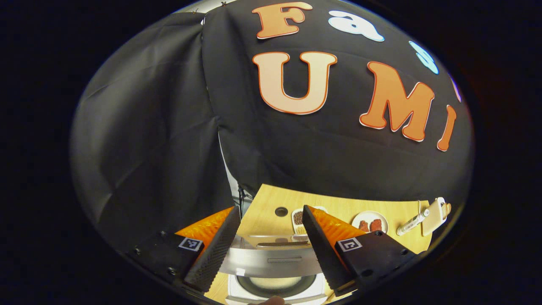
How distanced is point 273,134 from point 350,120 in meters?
0.367

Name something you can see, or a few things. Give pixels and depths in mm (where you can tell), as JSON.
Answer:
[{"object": "wooden table", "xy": [338, 203], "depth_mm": 534}, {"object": "white rice cooker", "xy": [271, 292]}, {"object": "bottle", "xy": [411, 224]}, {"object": "small seasoning dish", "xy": [297, 217], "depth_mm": 472}]

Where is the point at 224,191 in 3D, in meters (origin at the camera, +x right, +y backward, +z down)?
(-0.367, -0.988, 0.325)

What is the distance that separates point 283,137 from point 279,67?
36.3 cm

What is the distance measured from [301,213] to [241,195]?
0.767 meters

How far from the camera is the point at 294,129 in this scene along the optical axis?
0.580m

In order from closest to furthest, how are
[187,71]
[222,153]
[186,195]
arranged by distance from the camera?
1. [187,71]
2. [186,195]
3. [222,153]

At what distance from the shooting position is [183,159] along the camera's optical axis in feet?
1.856

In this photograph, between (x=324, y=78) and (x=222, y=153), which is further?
(x=222, y=153)

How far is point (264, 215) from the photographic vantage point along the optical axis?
1.648 feet

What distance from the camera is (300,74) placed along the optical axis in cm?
42.5

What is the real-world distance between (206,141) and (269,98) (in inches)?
17.48

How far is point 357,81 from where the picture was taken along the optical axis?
13.39 inches

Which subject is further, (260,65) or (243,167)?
(243,167)

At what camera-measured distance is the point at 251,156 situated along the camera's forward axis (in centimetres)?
83.4

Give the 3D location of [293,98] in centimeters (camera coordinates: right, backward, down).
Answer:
(9.2, -49.8, -25.8)

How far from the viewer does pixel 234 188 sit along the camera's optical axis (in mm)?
1222

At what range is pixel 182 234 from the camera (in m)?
0.074
